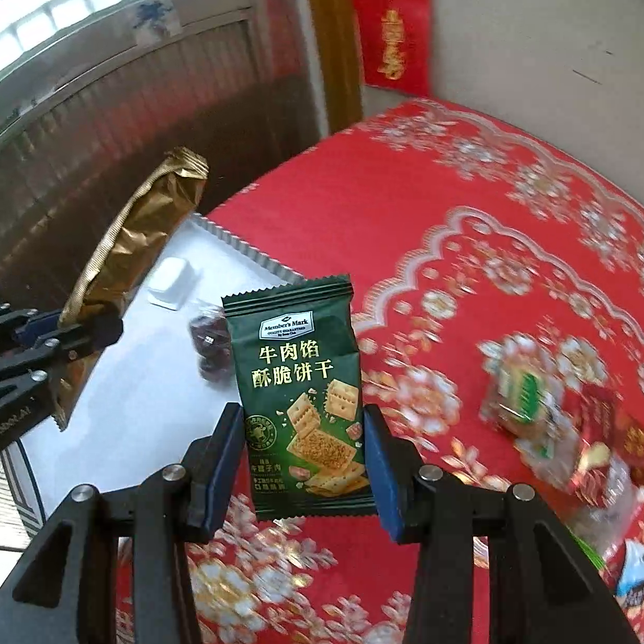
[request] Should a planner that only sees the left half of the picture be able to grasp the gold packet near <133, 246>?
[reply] Yes
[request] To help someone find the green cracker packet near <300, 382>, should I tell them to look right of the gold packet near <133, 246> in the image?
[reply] Yes
